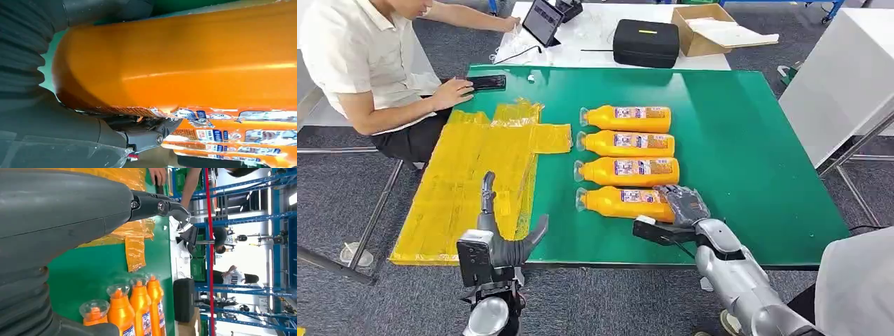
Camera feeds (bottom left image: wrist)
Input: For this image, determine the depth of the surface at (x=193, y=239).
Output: 0.952 m
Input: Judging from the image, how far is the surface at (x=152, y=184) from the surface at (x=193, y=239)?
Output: 0.432 m
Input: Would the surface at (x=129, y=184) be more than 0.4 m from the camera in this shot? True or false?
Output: true
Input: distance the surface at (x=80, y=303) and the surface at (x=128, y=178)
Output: 0.427 m
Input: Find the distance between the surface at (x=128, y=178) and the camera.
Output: 0.521 m
